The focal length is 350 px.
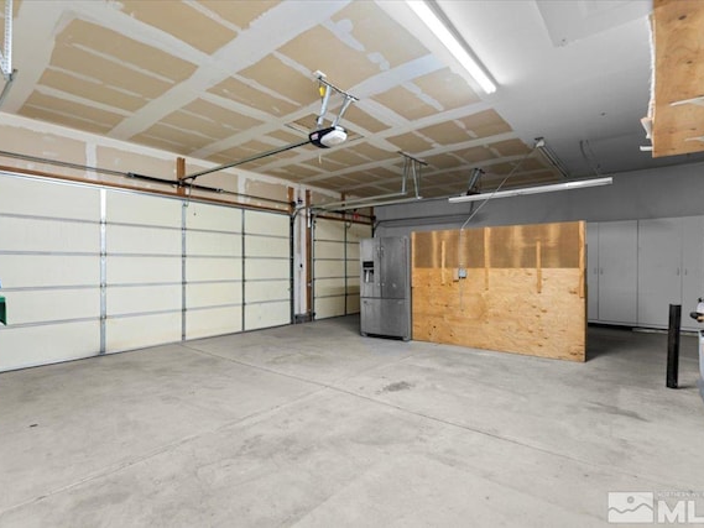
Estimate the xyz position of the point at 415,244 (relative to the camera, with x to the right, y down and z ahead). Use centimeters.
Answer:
(111, -35, 626)

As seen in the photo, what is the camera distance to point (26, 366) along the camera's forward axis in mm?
4512

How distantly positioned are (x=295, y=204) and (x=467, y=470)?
22.6ft

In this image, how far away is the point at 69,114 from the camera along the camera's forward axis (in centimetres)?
437

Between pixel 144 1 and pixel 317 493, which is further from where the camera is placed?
pixel 144 1

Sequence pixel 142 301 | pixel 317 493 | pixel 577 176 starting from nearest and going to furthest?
pixel 317 493 → pixel 142 301 → pixel 577 176

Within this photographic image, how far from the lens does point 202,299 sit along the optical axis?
21.4 ft

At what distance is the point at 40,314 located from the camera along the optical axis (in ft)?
15.3

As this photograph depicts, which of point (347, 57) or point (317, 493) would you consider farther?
point (347, 57)

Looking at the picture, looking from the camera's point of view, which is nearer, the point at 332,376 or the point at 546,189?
the point at 332,376

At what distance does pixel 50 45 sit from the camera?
301 cm

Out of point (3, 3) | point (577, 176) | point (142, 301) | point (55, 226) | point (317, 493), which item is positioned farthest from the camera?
point (577, 176)

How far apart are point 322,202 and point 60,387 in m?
6.50

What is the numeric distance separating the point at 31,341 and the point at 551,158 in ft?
28.3

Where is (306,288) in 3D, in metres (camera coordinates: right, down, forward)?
(-1.13, 0.61, 8.53)

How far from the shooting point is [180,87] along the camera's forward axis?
3755 mm

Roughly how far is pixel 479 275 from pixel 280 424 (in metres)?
3.96

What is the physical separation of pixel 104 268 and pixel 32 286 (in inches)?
34.6

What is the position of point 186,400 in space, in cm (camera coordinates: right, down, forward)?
(-166, 136, 343)

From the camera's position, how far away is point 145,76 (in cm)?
351

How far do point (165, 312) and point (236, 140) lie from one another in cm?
318

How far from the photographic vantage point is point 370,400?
344cm

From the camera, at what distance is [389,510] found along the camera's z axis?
1888mm
